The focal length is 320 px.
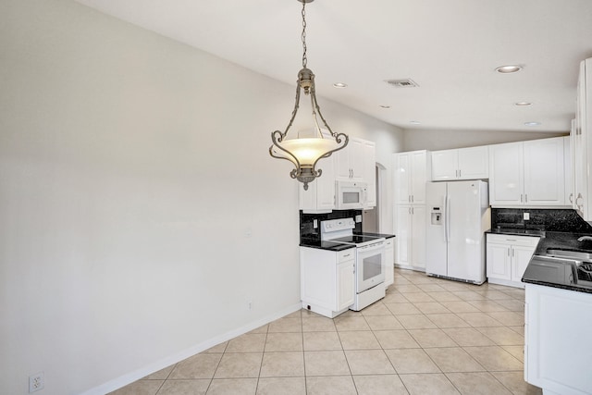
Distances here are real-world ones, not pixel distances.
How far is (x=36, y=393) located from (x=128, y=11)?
108 inches

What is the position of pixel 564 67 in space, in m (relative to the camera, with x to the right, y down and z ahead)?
(2.36, -1.15, 2.79)

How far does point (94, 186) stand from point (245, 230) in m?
1.50

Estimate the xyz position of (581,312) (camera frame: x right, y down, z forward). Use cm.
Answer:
(185, 74, 205)

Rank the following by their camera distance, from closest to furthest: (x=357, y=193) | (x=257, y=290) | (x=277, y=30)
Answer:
(x=277, y=30)
(x=257, y=290)
(x=357, y=193)

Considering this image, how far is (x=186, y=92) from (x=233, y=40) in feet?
2.09

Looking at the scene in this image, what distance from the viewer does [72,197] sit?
224 centimetres

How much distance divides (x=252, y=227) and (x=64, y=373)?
193cm

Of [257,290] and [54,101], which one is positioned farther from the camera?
[257,290]

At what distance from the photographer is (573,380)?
81.7 inches

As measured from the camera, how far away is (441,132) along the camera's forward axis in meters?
6.18

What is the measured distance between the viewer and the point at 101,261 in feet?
7.81

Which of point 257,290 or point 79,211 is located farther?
point 257,290

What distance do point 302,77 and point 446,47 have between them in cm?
155

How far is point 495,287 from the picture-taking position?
4957mm

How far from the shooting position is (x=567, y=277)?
228 centimetres

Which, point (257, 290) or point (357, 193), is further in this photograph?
point (357, 193)

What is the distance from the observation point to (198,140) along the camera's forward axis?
9.91 feet

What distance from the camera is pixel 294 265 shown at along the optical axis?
401 cm

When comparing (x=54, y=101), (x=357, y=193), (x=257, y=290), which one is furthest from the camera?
(x=357, y=193)

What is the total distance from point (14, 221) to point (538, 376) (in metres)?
3.63

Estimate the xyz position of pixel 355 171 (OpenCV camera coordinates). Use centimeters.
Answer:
(83, -36, 444)

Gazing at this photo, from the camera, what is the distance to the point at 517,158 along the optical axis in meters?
4.99
